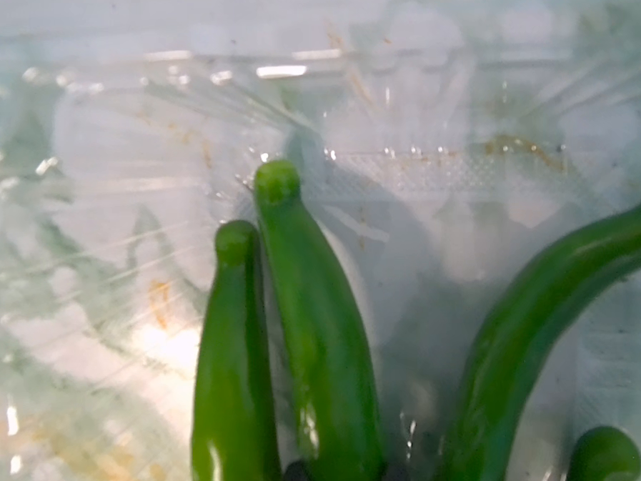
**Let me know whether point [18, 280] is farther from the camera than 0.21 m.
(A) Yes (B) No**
(B)

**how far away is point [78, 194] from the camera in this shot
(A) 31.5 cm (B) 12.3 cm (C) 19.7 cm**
(B)

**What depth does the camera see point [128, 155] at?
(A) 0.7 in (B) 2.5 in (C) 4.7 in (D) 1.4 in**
(C)

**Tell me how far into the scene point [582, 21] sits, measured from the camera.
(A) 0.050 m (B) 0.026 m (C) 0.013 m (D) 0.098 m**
(D)

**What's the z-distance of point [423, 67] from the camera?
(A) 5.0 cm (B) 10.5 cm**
(B)

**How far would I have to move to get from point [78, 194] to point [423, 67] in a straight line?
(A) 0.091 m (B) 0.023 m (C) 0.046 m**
(A)

